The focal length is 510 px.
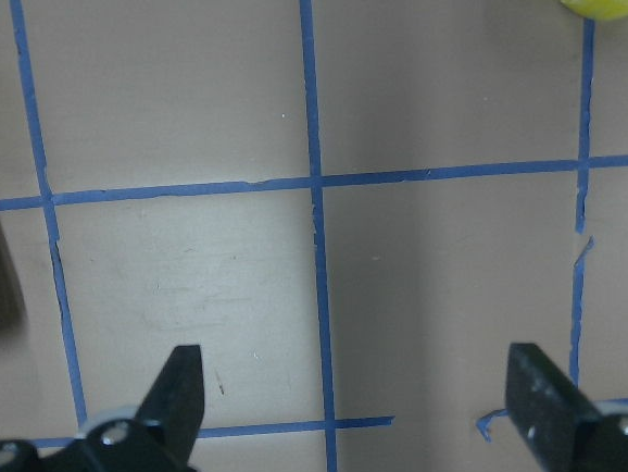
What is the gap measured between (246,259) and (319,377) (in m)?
0.14

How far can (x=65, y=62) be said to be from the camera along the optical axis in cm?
42.8

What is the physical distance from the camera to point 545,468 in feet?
0.39

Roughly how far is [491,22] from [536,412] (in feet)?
1.27

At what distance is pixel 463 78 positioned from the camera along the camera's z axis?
0.43m

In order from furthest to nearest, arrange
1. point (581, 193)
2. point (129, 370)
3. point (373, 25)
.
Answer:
1. point (129, 370)
2. point (581, 193)
3. point (373, 25)

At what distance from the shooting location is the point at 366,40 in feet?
1.40

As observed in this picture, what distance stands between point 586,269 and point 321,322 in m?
0.25

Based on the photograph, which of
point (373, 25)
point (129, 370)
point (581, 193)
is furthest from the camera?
point (129, 370)

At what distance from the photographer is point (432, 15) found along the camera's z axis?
42.4 cm

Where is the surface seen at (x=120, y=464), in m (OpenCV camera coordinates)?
(-0.034, 0.040, 0.090)

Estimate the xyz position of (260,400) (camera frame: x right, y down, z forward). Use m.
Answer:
(-0.052, 0.160, 0.495)

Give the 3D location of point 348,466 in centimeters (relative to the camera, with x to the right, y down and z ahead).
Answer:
(3.4, 23.0, 51.0)

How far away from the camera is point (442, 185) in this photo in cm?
45.3

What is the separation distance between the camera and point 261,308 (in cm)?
47.5

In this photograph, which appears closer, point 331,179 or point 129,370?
point 331,179

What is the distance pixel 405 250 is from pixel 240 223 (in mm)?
152

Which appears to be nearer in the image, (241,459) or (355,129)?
(355,129)

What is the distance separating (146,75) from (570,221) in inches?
15.63

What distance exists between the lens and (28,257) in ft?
1.52

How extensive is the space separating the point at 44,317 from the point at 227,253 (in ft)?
0.60

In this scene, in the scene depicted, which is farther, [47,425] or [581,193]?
[47,425]

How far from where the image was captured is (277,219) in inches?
18.03
